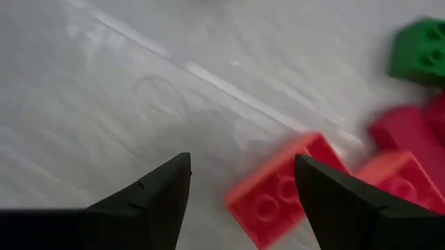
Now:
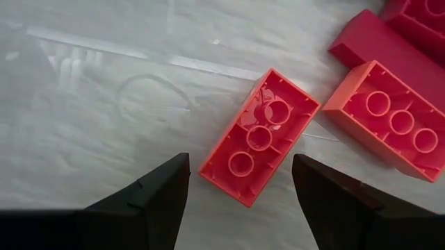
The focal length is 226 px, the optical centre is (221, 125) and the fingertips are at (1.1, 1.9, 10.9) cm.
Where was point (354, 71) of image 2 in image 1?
[386, 155]
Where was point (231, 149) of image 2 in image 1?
[260, 191]
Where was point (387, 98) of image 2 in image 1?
[414, 191]
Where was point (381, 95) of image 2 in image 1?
[408, 188]
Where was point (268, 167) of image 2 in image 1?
[289, 219]
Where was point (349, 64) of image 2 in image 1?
[381, 145]
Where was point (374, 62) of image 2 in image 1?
[409, 155]
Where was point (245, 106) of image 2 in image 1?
[284, 157]
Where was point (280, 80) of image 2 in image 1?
[324, 145]
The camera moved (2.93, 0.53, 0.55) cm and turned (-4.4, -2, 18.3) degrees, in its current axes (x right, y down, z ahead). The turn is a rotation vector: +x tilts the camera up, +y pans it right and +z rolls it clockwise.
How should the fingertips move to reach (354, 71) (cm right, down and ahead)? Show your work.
Same point in image 1: (386, 155)
Lens distortion: small
Corrected for the turn = (386, 155) rotated by (4.4, 2, -18.3) degrees = (397, 82)
Disparity in x = 397 − 354 = 43 px
Pixels from centre = 397 − 221 = 176 px
Depth = (focal length × move right − pixels from centre × move ahead) ÷ disparity = (226 × 2.93 − 176 × 0.55) ÷ 43 = (662.18 − 96.8) ÷ 43 = 565.38 ÷ 43 = 13.1 cm
Right of the camera = (x − centre x) × depth ÷ focal length = (354 − 221) × 13.1 ÷ 226 = 7.7 cm
Down from the camera = (y − centre y) × depth ÷ focal length = (71 − 125) × 13.1 ÷ 226 = -3.1 cm
Offset = (right, down, depth) − fingertips = (7.7, -3.1, 13.1) − (1.1, 1.9, 10.9) = (6.6, -5.0, 2.2) cm
Between the fingers? no
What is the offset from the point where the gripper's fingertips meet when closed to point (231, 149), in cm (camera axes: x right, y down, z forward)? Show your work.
Same point in image 1: (260, 191)
Lens distortion: small
Corrected for the turn = (260, 191) rotated by (4.4, 2, -18.3) degrees = (283, 157)
Disparity in x = 283 − 231 = 52 px
Pixels from centre = 283 − 221 = 62 px
Depth = (focal length × move right − pixels from centre × move ahead) ÷ disparity = (226 × 2.93 − 62 × 0.55) ÷ 52 = (662.18 − 34.1) ÷ 52 = 628.08 ÷ 52 = 12.1 cm
Right of the camera = (x − centre x) × depth ÷ focal length = (231 − 221) × 12.1 ÷ 226 = 0.5 cm
Down from the camera = (y − centre y) × depth ÷ focal length = (149 − 125) × 12.1 ÷ 226 = 1.3 cm
Offset = (right, down, depth) − fingertips = (0.5, 1.3, 12.1) − (1.1, 1.9, 10.9) = (-0.6, -0.6, 1.2) cm
Between the fingers? maybe
